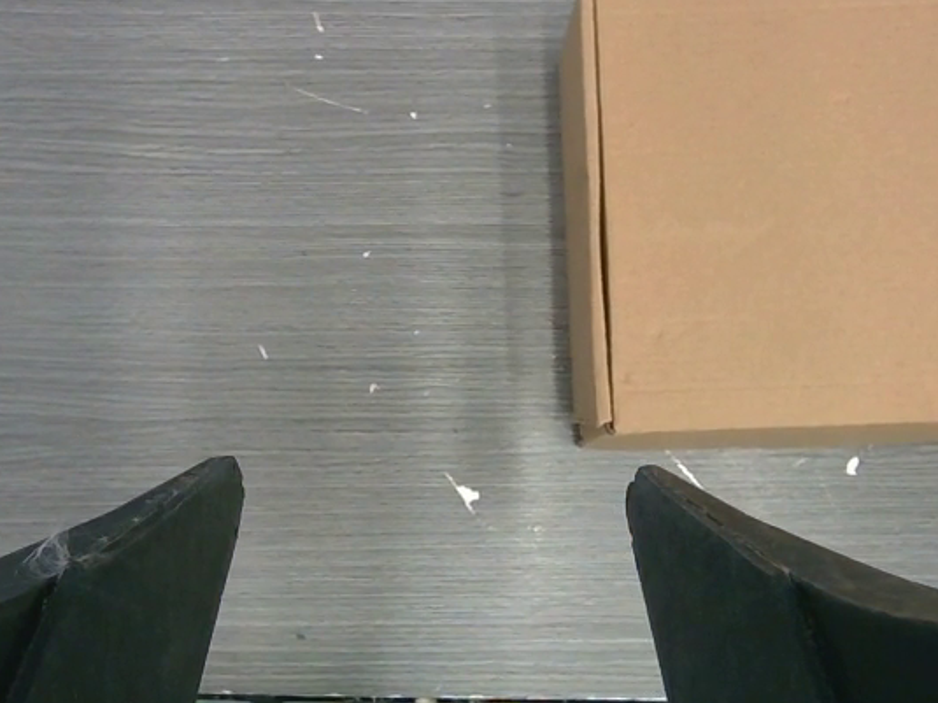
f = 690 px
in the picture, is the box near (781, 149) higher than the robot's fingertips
Yes.
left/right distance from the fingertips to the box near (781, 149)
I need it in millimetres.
Roughly 140 millimetres right.
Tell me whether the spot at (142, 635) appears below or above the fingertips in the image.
In the image, the spot at (142, 635) is below the fingertips.
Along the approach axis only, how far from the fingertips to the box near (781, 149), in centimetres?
16.7 centimetres more.
